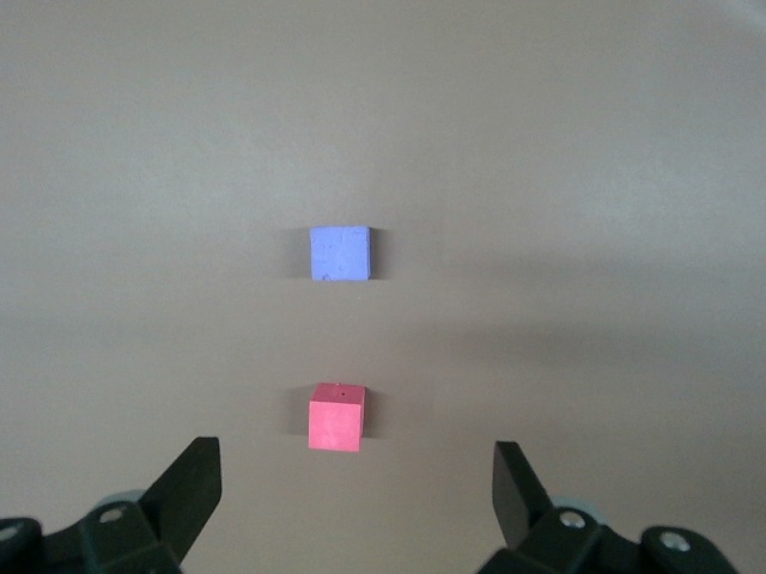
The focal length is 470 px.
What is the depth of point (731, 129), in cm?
53.5
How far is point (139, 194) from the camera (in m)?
0.56
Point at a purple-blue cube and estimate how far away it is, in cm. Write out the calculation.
Pixel: (339, 248)
Endpoints: (311, 253), (369, 253)
Span in the image = 369 - 311 = 58 px
Real span ≈ 6.3 cm
Depth = focal length * real span / span in the image = 470 * 6.3 / 58 = 51.1 cm
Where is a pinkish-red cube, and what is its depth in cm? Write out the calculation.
Pixel: (336, 407)
Endpoints: (333, 450), (338, 384)
Span in the image = sqrt((338 - 333)^2 + (450 - 384)^2) = 66 px
Real span ≈ 7.9 cm
Depth = focal length * real span / span in the image = 470 * 7.9 / 66 = 56.3 cm
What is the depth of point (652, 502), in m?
0.61
